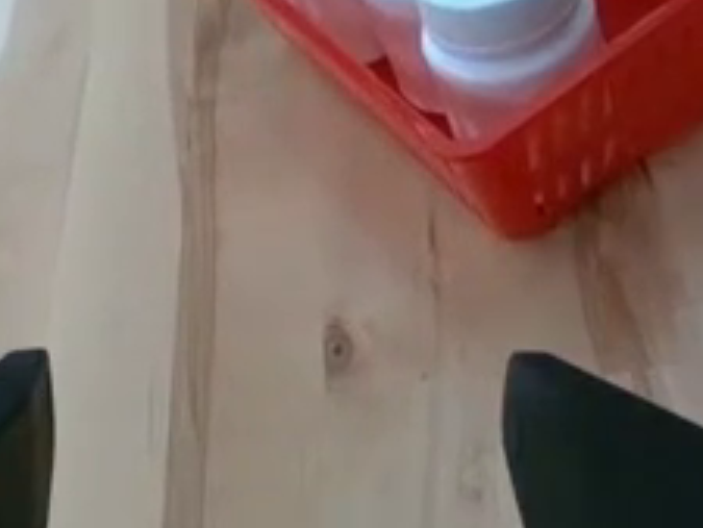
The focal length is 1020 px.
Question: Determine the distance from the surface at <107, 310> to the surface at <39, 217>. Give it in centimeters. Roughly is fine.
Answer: 6 cm.

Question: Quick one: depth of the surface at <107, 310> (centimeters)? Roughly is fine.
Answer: 30 cm.

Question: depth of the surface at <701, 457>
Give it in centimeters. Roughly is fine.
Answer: 8 cm.

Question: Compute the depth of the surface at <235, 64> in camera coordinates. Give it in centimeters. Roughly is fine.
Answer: 34 cm.

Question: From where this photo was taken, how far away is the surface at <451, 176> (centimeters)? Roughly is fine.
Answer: 24 cm.

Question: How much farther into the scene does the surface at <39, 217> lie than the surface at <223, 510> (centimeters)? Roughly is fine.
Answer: 8 cm.

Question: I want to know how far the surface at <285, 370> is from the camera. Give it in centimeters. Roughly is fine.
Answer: 27 cm.

